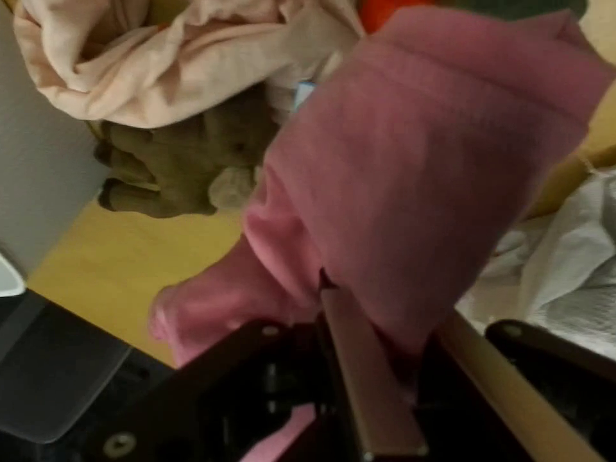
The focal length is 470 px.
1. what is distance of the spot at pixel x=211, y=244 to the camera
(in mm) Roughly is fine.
522
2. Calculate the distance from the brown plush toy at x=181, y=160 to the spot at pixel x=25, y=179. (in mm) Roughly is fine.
137
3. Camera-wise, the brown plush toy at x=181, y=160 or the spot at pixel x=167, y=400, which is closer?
spot at pixel x=167, y=400
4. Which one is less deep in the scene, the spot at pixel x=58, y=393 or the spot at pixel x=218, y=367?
spot at pixel x=218, y=367
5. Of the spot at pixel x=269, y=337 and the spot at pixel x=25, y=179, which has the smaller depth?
spot at pixel x=269, y=337
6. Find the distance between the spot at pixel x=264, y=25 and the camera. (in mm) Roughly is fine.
266
